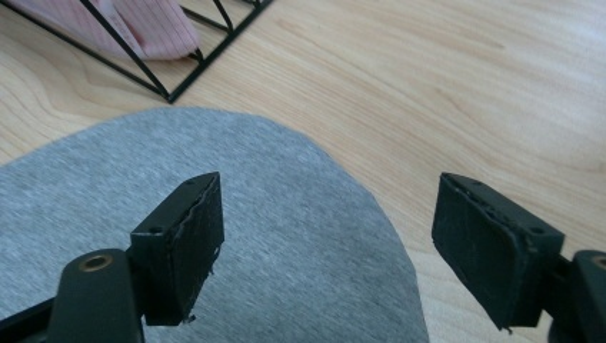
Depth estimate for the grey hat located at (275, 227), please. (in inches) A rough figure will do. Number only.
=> 6
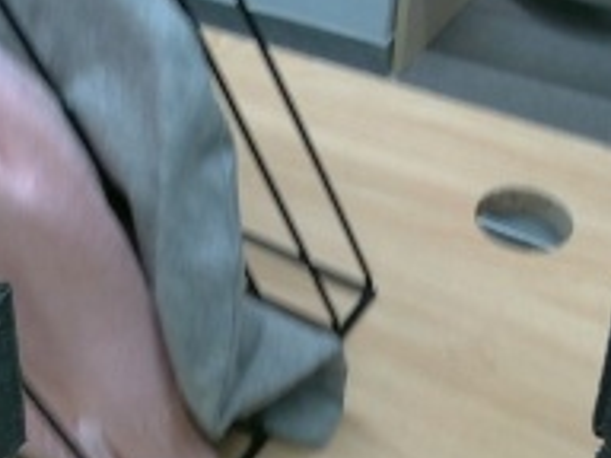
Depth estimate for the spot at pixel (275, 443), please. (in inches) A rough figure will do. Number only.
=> 11
